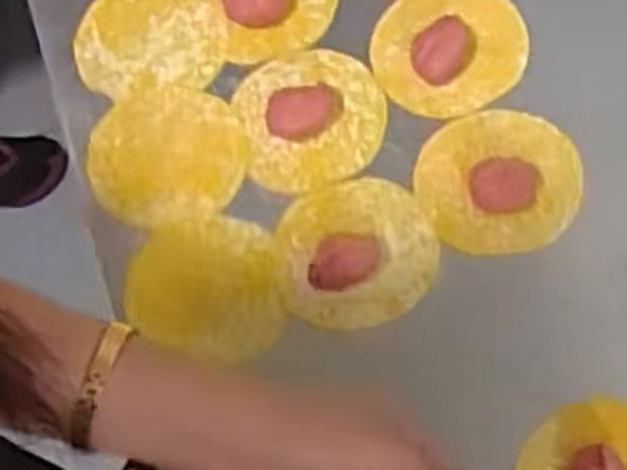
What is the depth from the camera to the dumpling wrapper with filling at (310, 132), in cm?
58.8
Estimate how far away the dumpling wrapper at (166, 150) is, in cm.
59.5
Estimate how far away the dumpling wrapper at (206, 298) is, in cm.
57.0
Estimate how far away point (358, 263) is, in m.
0.556
